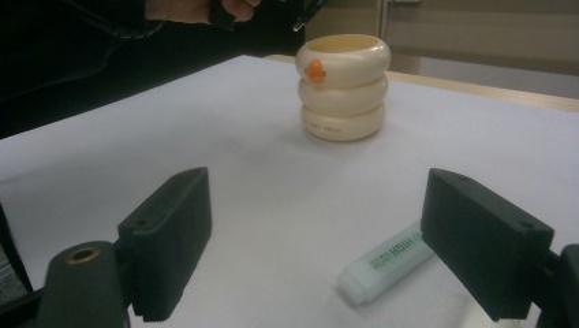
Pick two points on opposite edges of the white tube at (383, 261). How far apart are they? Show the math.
True size ≈ 2.3 cm
Endpoints: (375, 249), (396, 280)
Size in the image = √((396 - 375)² + (280 - 249)²) = 37 px
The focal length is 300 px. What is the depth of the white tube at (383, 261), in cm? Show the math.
Depth = focal length × true size / size in the image = 300 × 2.3 / 37 = 18.6 cm
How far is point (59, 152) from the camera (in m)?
0.387
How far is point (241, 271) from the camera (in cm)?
21.2
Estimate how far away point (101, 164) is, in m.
0.352
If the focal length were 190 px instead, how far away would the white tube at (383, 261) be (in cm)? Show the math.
Depth = focal length × true size / size in the image = 190 × 2.3 / 37 = 11.8 cm
